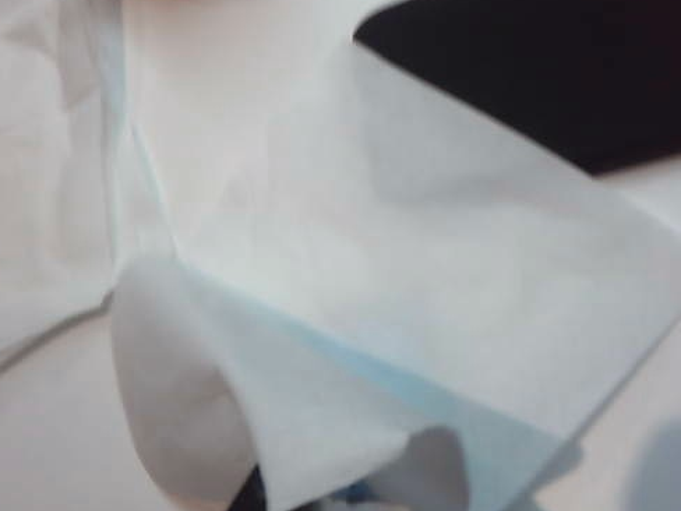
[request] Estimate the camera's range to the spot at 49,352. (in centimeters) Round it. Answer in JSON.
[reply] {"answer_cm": 23}
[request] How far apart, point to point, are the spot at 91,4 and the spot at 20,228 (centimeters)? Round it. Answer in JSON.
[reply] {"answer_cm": 11}
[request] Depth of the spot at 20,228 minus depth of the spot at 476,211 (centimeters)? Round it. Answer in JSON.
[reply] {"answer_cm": 8}
